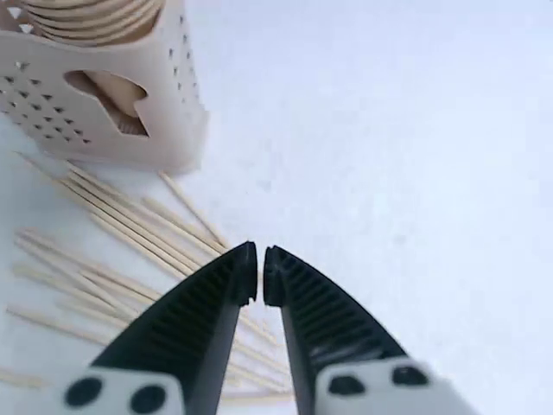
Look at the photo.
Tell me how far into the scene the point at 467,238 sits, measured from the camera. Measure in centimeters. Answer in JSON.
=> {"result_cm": 34}
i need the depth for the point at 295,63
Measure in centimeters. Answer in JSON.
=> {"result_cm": 39}
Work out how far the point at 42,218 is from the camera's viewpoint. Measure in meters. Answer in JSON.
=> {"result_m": 0.33}
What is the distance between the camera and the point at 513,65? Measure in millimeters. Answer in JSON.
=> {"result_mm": 393}
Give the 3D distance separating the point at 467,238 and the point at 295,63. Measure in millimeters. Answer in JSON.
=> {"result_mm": 229}
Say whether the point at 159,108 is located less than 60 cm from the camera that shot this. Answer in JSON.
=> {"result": true}
